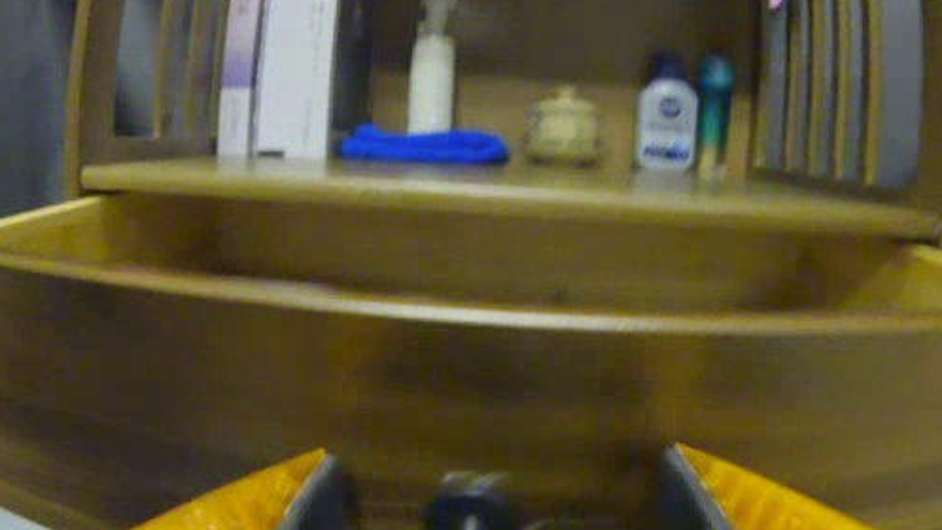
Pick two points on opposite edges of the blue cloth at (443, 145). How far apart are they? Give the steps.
True span: about 14.0 cm
Endpoints: (343, 141), (506, 148)
Span in pixels = sqrt((506 - 343)^2 + (148 - 141)^2) = 163 px
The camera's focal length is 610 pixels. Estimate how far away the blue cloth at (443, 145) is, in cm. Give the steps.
Distance = focal length * true span / span in pixels = 610 * 14.0 / 163 = 52.4 cm
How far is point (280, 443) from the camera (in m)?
0.143
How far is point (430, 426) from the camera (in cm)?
14.1
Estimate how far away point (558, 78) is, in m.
0.642
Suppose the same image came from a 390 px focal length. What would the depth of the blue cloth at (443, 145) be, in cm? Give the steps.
Distance = focal length * true span / span in pixels = 390 * 14.0 / 163 = 33.5 cm
